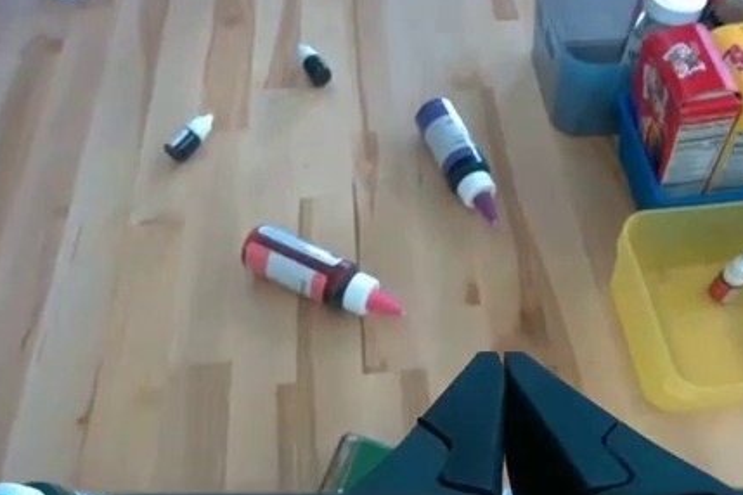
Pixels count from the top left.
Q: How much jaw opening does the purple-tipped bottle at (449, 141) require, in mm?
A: 33 mm.
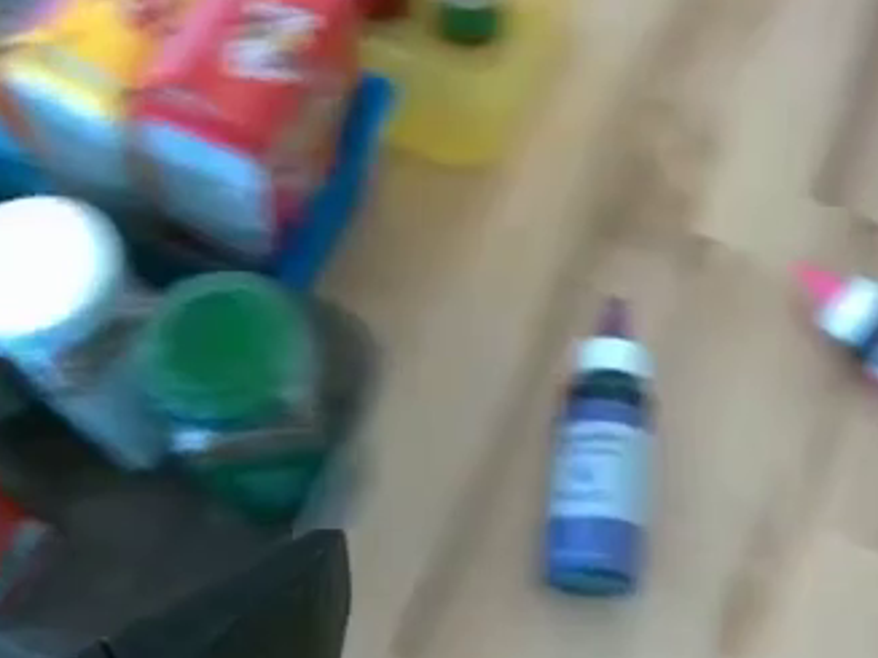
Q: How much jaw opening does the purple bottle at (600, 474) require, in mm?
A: 33 mm.
